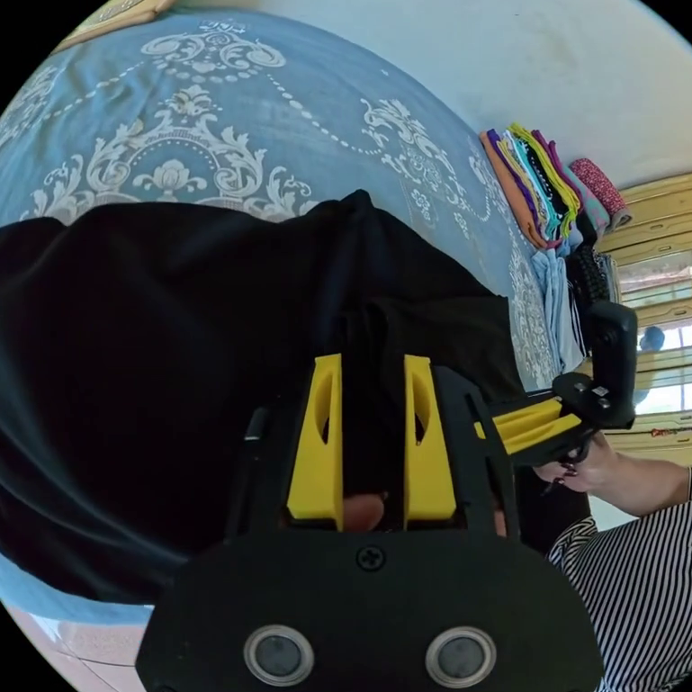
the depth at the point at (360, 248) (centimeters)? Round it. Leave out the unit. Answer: 31
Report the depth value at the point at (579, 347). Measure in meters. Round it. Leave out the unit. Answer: 1.01
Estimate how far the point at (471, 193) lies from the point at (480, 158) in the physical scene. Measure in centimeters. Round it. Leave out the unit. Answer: 39
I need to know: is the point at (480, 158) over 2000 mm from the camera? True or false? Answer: false
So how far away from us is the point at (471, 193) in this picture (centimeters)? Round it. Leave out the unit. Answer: 62
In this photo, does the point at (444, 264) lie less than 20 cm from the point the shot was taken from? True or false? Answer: false
